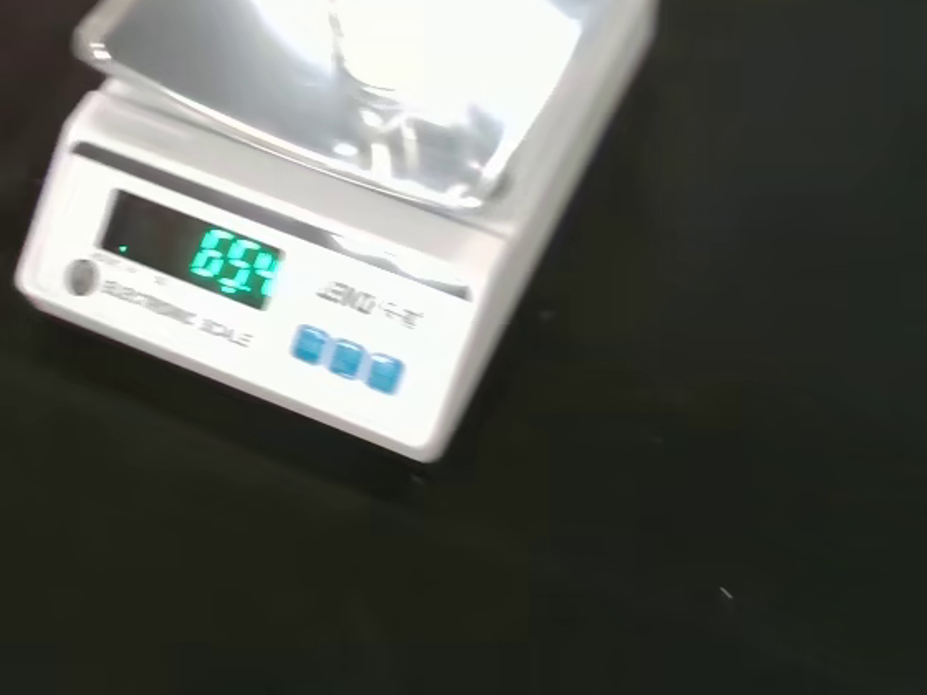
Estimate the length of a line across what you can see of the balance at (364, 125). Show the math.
Actual size: about 20.4 cm
Endpoints: (90, 15), (563, 205)
Size in pixels = sqrt((563 - 90)^2 + (205 - 15)^2) = 510 px
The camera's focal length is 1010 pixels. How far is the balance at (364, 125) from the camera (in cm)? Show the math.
Depth = focal length * actual size / size in pixels = 1010 * 20.4 / 510 = 40.4 cm
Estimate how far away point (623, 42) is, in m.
0.44
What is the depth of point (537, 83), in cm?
39.6
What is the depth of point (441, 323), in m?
0.38
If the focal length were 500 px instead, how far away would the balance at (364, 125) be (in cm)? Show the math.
Depth = focal length * actual size / size in pixels = 500 * 20.4 / 510 = 20.0 cm
